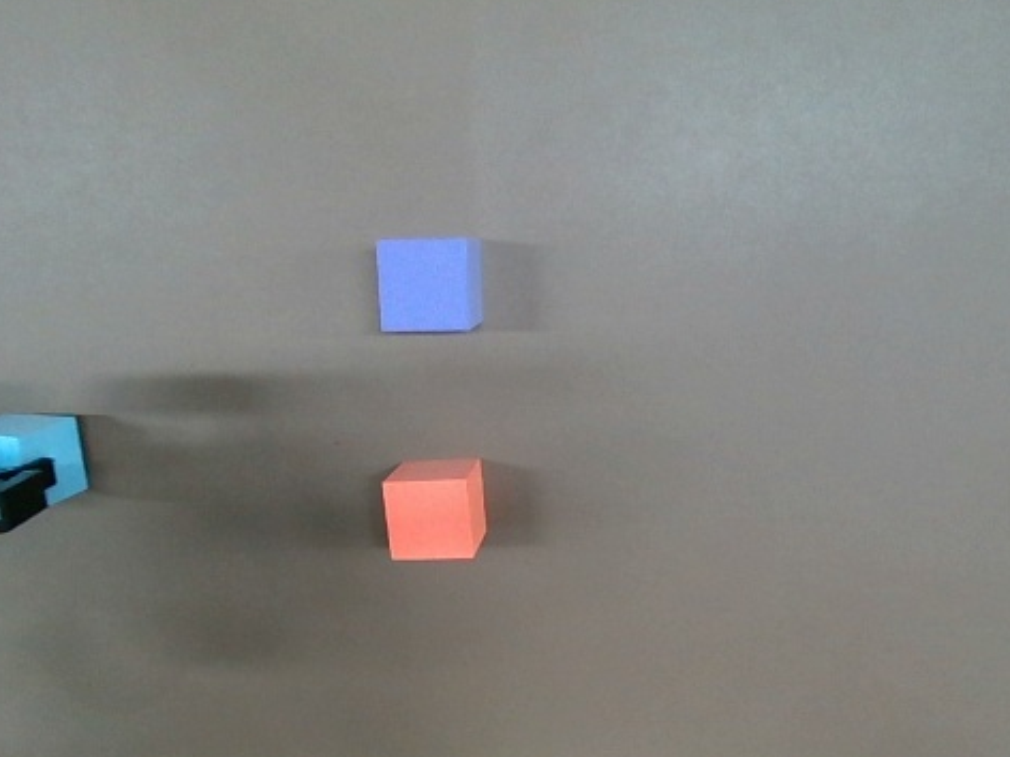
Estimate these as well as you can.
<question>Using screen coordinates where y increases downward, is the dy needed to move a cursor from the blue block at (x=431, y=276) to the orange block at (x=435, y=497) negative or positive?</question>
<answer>positive</answer>
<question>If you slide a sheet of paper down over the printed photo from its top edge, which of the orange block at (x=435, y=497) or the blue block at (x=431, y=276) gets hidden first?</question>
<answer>the blue block</answer>
